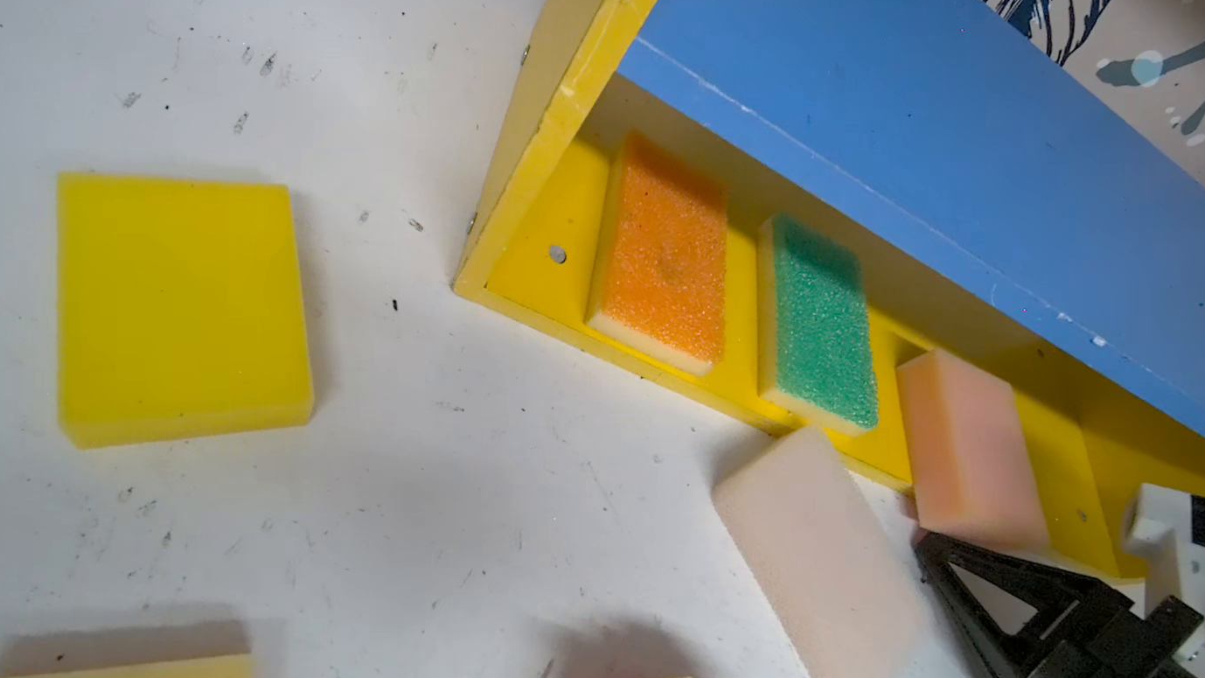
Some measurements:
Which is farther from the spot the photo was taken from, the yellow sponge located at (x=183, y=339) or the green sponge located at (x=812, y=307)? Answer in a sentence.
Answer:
Between the green sponge located at (x=812, y=307) and the yellow sponge located at (x=183, y=339), the one that lies farther from the camera is the green sponge.
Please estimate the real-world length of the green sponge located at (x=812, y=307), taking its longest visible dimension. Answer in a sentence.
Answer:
The actual length of the green sponge located at (x=812, y=307) is close to 11.8 centimeters.
